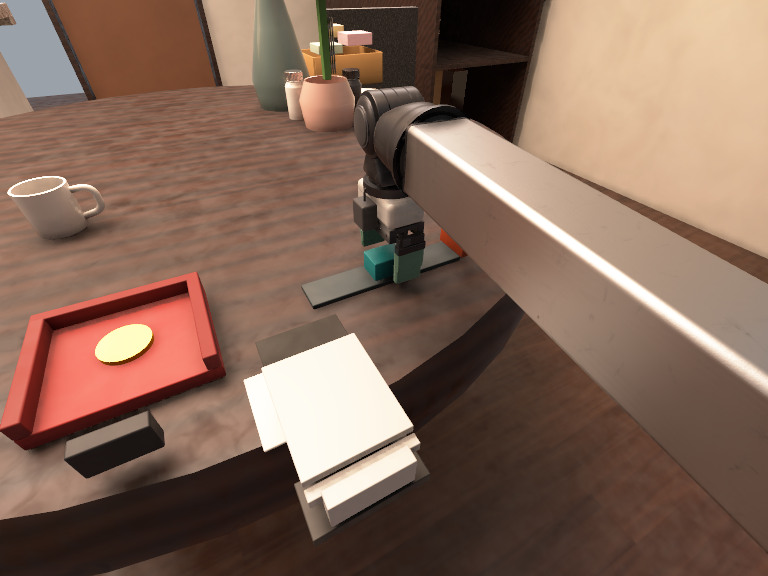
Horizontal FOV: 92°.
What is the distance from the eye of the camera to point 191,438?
35.1cm

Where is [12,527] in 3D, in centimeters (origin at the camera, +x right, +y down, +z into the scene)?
(-30.3, 19.5, 30.0)

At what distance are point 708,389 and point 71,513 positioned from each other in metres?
0.45

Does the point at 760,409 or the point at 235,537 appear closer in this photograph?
the point at 760,409

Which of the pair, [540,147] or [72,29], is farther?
[72,29]

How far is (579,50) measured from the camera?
7.918ft

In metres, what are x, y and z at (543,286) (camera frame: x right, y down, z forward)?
(0.096, -0.001, 0.222)

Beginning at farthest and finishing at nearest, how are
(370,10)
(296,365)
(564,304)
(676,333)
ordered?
(370,10) > (296,365) > (564,304) > (676,333)

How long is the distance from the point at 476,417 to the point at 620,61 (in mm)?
2343

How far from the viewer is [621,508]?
1.00 metres

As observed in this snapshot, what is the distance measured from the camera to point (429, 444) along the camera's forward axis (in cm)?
113.3

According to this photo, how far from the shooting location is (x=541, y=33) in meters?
2.61

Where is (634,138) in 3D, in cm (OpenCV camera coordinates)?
(155.0, -92.5, 228.1)

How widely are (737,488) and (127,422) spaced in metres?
0.39

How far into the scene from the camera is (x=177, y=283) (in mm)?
471

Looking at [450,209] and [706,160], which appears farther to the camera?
[706,160]

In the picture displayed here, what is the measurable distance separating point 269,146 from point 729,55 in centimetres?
228.0

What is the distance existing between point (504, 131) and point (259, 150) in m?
2.61

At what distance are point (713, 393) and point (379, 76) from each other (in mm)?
1669

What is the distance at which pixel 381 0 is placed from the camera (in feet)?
8.44

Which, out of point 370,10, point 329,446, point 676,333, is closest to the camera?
point 676,333

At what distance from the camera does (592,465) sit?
42.76 inches

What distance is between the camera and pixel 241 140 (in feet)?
3.26
